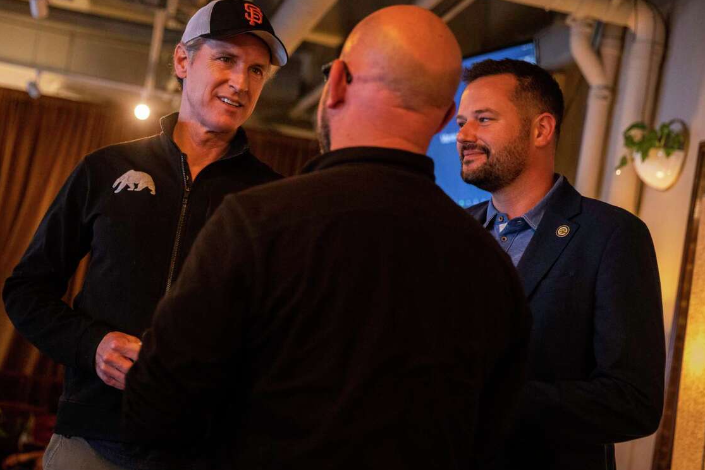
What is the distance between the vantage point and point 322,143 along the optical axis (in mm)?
1220

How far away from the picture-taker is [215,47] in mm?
1855

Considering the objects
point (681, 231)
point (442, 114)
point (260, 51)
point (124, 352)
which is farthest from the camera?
point (681, 231)

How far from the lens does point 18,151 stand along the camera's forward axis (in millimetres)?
7760

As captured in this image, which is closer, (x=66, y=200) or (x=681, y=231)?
(x=66, y=200)

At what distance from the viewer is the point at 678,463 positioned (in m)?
3.62

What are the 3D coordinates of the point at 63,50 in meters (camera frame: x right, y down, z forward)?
(-3.05, -1.95, 8.54)

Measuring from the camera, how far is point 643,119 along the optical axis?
456 cm

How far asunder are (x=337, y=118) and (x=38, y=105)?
291 inches

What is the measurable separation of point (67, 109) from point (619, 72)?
5.31m

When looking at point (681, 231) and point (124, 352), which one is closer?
point (124, 352)

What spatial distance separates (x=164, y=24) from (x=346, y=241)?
20.7ft

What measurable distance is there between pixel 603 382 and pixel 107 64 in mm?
7992

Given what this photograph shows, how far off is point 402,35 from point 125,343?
2.64 ft

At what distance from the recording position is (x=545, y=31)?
5937 mm

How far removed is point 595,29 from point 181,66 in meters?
3.81

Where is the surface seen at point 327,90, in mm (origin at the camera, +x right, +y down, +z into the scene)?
(-37, -211, 1183)

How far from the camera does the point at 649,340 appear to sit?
64.1 inches

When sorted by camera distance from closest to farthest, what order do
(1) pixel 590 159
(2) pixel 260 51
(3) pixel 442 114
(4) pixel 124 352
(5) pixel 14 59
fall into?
(3) pixel 442 114
(4) pixel 124 352
(2) pixel 260 51
(1) pixel 590 159
(5) pixel 14 59

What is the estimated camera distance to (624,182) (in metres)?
4.58

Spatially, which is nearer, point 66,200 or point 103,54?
point 66,200

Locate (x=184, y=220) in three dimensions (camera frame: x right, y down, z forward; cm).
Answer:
(-36, -3, 172)

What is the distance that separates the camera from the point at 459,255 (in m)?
1.11
